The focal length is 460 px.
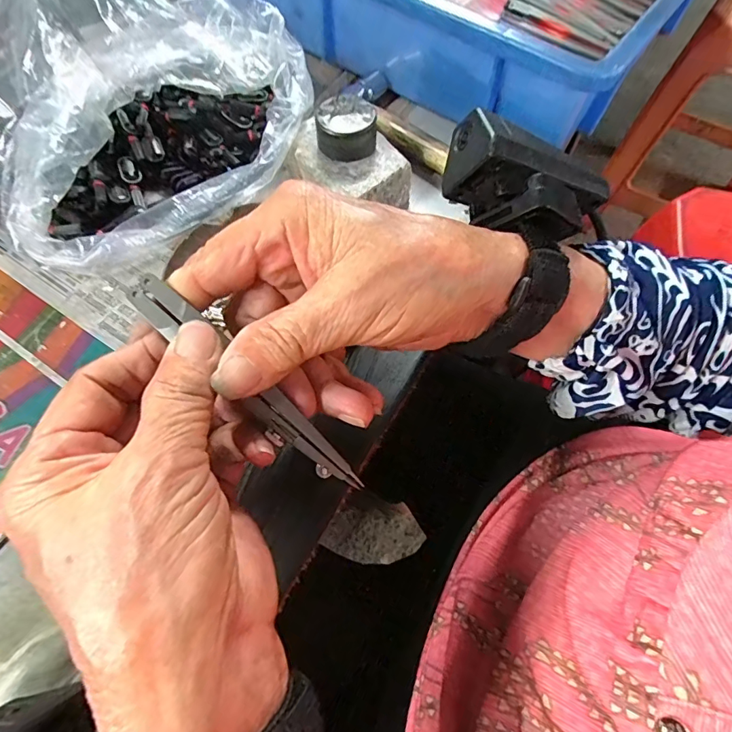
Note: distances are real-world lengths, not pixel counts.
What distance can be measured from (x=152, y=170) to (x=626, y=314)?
301 millimetres

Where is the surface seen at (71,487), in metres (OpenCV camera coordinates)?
(-0.085, 0.035, 0.131)

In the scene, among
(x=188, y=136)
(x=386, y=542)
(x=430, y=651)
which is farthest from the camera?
(x=386, y=542)

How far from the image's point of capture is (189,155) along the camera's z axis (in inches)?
12.02

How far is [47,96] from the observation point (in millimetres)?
268

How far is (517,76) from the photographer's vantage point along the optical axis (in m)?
0.288

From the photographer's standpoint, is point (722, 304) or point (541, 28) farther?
point (541, 28)

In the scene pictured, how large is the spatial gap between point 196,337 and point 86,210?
195 mm

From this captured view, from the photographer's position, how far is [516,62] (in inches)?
11.00

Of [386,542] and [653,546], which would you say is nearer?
[653,546]

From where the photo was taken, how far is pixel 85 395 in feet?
0.496

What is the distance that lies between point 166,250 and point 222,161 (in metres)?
0.071

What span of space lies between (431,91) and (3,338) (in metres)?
0.331

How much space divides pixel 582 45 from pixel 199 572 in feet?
1.548

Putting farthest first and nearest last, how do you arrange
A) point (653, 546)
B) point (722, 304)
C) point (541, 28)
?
point (541, 28)
point (722, 304)
point (653, 546)

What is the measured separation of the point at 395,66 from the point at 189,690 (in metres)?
0.393

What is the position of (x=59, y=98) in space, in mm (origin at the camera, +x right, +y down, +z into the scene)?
(-179, -156, 267)

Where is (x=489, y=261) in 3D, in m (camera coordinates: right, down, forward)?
(0.045, -0.038, 0.165)

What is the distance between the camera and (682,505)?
197mm

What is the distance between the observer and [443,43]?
12.01 inches

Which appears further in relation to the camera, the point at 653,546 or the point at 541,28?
the point at 541,28

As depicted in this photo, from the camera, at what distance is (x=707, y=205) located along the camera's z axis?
50.6 cm

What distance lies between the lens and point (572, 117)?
0.954ft
